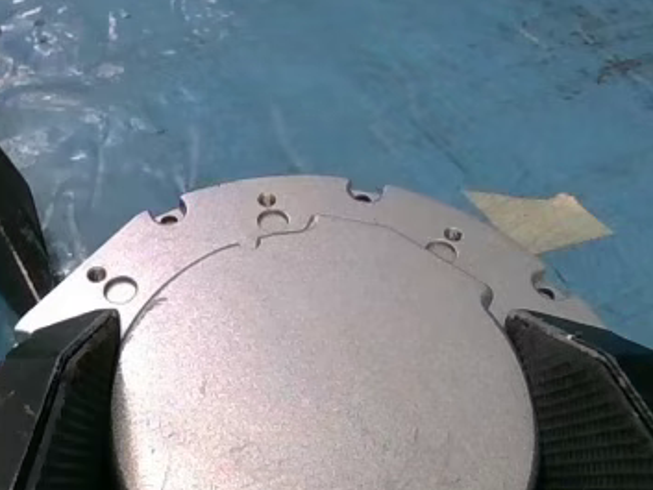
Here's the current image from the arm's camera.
<question>the spot at (256, 174) further than 10 cm from cam</question>
<answer>yes</answer>
<question>Distance of the spot at (219, 182) relative to the spot at (520, 468)?</question>
<answer>13.2 cm</answer>
<question>Depth estimate for the spot at (644, 324), please.</question>
<answer>16.5 cm</answer>
<question>Give me the depth of the spot at (520, 468).</question>
<answer>8.8 cm</answer>
<question>how far away is the spot at (104, 422) from the camera in this shot</question>
<answer>8.5 cm</answer>
<question>the depth at the spot at (24, 489)?</question>
<answer>6.4 cm</answer>
<question>camera distance: the spot at (344, 398) less than the spot at (219, 182)?</question>
<answer>yes</answer>
